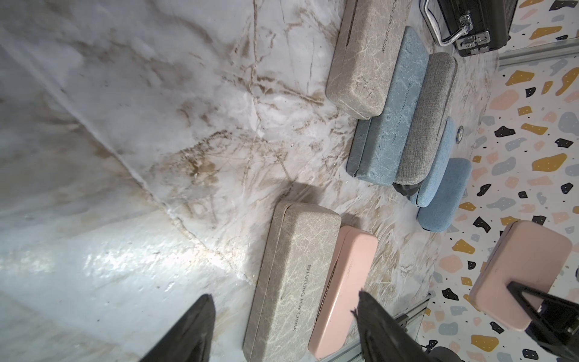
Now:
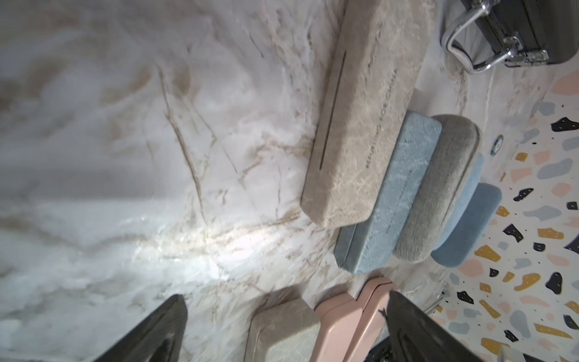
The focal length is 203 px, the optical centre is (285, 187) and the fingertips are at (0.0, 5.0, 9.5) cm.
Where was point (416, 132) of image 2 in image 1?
[413, 46]
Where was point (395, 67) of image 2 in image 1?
out of view
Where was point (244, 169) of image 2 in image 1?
[289, 23]
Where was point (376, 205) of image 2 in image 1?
[386, 103]
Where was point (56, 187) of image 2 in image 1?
out of view
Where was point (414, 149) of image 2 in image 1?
[412, 63]
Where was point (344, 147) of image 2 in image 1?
[370, 15]
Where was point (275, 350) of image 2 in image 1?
[304, 222]
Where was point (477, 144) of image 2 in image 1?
[456, 69]
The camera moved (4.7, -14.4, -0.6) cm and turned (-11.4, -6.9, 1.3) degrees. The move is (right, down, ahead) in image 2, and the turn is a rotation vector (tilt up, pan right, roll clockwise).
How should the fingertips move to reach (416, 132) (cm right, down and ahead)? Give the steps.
In image 1: (413, 46)
Lens distortion: small
Corrected for the turn = (413, 46) rotated by (11.4, 6.9, -1.3) degrees = (477, -49)
Disparity in y = -49 − 132 = -181 px
Pixels from centre = -49 − 187 = -236 px
Depth = (focal length × move down − pixels from centre × move ahead) ÷ disparity = (203 × (-14.4) − (-236) × (-0.6)) ÷ (-181) = (-2923.2 − 141.6) ÷ (-181) = -3064.8 ÷ (-181) = 16.9 cm
Right of the camera ≈ 10.9 cm
Down from the camera ≈ -4.4 cm
From the fingertips = (right, down, depth) − fingertips = (10.9, -4.4, 16.9) − (0.0, 5.0, 9.5) = (10.9, -9.4, 7.4) cm
Would closing now pinch that exact spot? no
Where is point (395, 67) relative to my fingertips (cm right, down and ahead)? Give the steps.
In image 1: out of view, so can't triangulate
Depth by eye ≈ 13.8 cm
Right of the camera ≈ 7.5 cm
Down from the camera ≈ -7.7 cm
From the fingertips = (right, down, depth) − fingertips = (7.5, -7.7, 13.8) − (0.0, 5.0, 9.5) = (7.5, -12.7, 4.3) cm
Would closing now pinch that exact spot? no
